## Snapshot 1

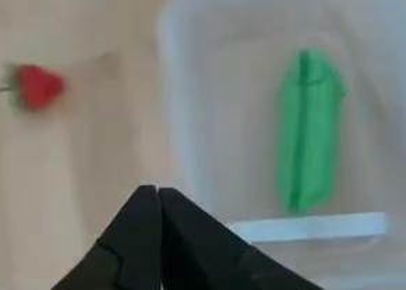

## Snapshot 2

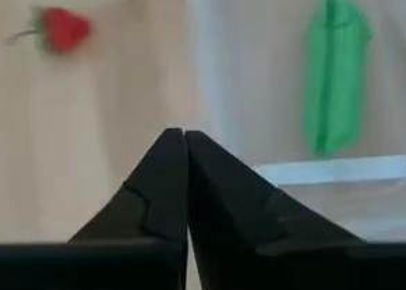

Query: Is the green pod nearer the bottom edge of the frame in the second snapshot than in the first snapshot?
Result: no
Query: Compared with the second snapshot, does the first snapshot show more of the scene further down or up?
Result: up
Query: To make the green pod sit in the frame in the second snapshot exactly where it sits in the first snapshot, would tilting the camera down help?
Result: no
